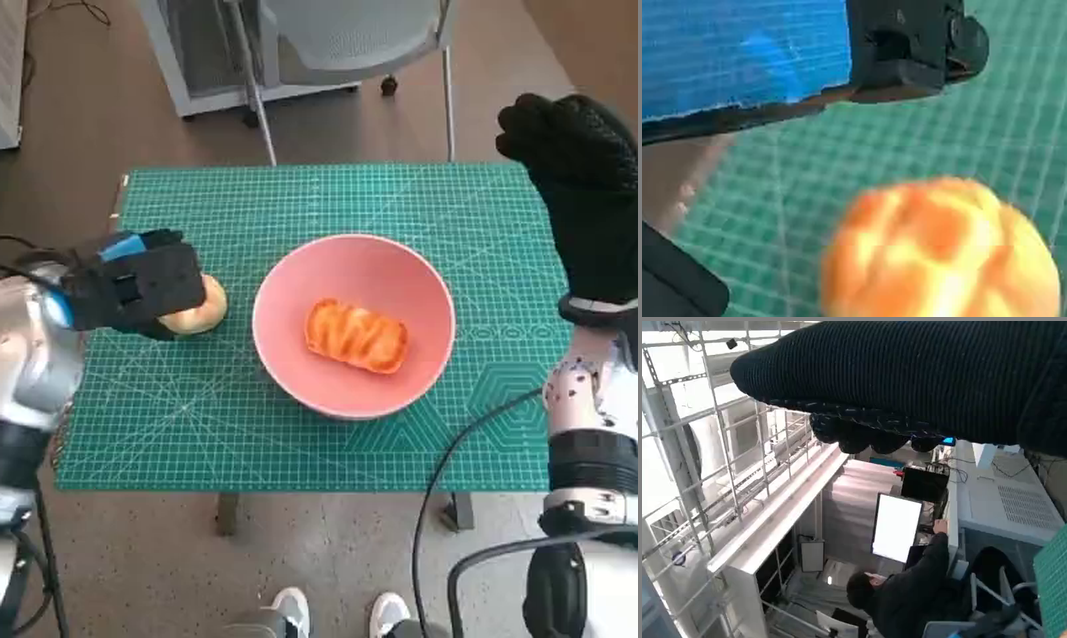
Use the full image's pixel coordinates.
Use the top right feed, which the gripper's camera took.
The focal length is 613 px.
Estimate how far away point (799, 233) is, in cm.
26.1
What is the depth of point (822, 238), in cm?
25.7
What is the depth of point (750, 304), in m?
0.24
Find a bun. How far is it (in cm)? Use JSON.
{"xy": [938, 283], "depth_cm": 17.8}
